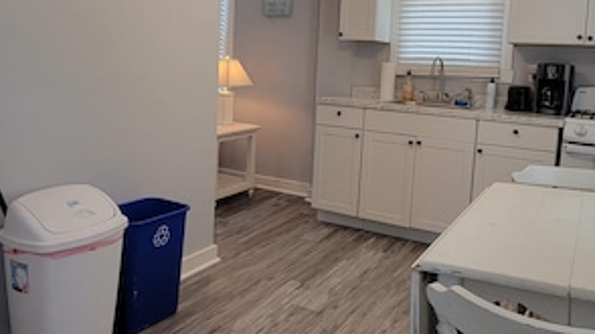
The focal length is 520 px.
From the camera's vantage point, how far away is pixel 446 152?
361 centimetres

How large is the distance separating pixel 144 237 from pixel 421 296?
1528 mm

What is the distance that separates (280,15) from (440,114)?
6.46 ft

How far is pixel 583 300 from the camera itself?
1185 mm

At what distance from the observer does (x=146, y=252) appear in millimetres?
2497

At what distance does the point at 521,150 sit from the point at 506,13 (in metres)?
1.07

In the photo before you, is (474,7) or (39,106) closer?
(39,106)

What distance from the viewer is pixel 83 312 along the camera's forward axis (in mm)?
2166

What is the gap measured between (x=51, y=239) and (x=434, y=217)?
8.32 feet

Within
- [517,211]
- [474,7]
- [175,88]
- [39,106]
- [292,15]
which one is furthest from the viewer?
[292,15]

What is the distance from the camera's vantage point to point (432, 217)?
12.2ft

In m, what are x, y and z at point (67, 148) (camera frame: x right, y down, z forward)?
(-1.02, -0.09, 2.37)

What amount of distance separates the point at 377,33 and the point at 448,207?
1.42 metres

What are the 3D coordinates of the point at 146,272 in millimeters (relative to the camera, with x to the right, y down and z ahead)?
(-691, 469, 2525)

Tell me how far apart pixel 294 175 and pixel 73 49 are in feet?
9.61

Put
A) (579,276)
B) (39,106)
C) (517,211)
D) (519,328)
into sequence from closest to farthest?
1. (519,328)
2. (579,276)
3. (517,211)
4. (39,106)

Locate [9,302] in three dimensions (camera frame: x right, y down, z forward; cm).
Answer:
(-112, 51, 217)

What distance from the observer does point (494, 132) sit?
134 inches

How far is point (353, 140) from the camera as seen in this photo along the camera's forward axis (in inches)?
156

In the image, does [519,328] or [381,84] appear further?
[381,84]

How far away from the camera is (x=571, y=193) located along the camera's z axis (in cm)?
197

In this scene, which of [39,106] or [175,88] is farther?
[175,88]

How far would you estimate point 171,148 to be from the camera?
2953 mm
